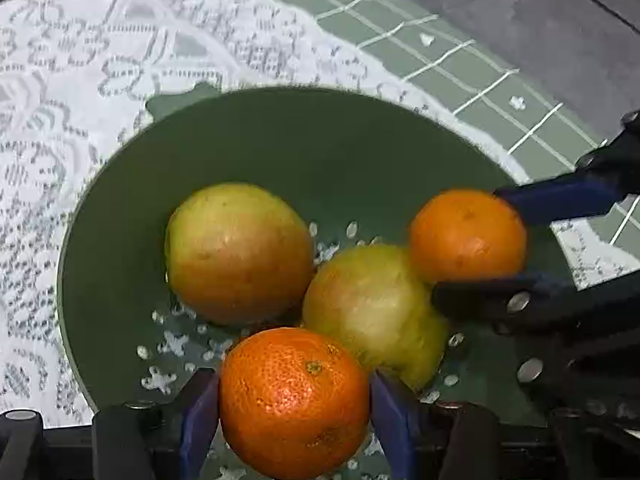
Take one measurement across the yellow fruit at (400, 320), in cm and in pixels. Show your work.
Real size ≈ 6.0 cm
Endpoints: (322, 265), (443, 350)
Apparent size = √((443 - 322)² + (350 - 265)²) = 148 px
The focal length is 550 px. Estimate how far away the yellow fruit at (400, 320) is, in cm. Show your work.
Depth = focal length · real size / apparent size = 550 · 6.0 / 148 = 22.3 cm
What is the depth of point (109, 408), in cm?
10.2
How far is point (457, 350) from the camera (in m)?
0.258
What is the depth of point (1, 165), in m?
0.291
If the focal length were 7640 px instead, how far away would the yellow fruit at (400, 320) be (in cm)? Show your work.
Depth = focal length · real size / apparent size = 7640 · 6.0 / 148 = 309.7 cm
